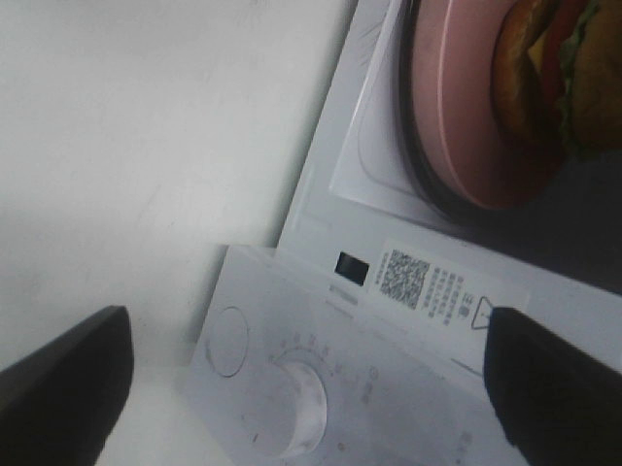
- The plate @ (457, 127): lateral and vertical shift needed to align the TCP?
- Right 3.9 inches; up 0.5 inches
- The burger @ (559, 79): lateral and vertical shift needed to align the TCP?
- Right 5.9 inches; up 1.7 inches
- The white dial @ (293, 398): lateral and vertical shift needed to align the TCP?
- Left 0.2 inches; down 2.7 inches
- Does the QR code @ (403, 277) sit on the left-hand side of the gripper in this picture? Write 1 for yes and 0 for no.
- 0
